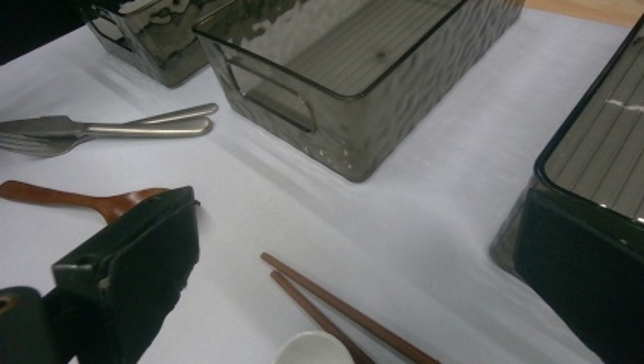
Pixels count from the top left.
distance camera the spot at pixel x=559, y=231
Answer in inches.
2.9 inches

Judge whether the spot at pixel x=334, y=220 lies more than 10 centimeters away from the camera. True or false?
True

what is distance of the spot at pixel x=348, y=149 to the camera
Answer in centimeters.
20.1 centimeters

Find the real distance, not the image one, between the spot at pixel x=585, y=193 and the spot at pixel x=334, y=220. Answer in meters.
0.152 meters

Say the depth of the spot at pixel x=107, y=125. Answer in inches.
11.3 inches

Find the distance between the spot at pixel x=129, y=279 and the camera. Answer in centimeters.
6.1 centimeters

